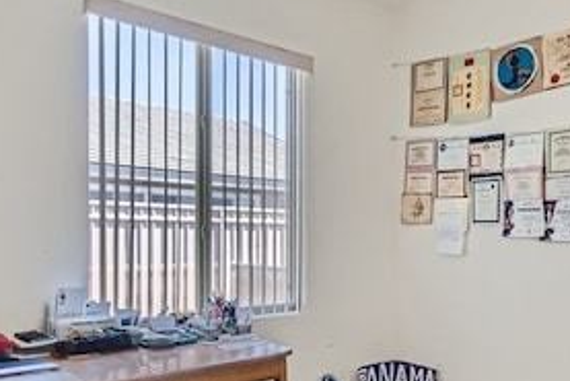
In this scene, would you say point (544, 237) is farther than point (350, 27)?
No

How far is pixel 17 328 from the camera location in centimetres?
256

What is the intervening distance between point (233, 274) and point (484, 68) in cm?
184

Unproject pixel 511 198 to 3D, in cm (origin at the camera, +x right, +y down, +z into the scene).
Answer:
(127, 4, 313)

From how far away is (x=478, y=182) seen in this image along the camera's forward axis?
10.9ft

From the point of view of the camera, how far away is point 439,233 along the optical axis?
3.54 m

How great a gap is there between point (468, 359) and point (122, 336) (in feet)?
6.37

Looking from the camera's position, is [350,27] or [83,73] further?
[350,27]

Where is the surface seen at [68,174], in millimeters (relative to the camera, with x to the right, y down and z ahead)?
(-895, -58, 2730)

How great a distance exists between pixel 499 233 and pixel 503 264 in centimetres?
18

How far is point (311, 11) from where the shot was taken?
11.7ft

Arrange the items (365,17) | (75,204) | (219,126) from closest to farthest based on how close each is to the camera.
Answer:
1. (75,204)
2. (219,126)
3. (365,17)

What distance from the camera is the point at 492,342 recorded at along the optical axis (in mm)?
3177

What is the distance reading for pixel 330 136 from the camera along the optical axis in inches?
142

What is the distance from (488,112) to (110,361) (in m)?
2.36

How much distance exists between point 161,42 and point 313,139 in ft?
3.21

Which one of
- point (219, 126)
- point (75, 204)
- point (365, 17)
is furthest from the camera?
point (365, 17)

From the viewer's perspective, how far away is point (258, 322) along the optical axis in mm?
3207

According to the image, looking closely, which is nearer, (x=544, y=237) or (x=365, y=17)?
(x=544, y=237)

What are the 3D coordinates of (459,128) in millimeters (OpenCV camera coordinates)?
(1070, -373, 3482)

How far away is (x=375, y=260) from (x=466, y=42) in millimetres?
1457

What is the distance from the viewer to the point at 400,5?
12.9 feet

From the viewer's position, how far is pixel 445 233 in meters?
3.50
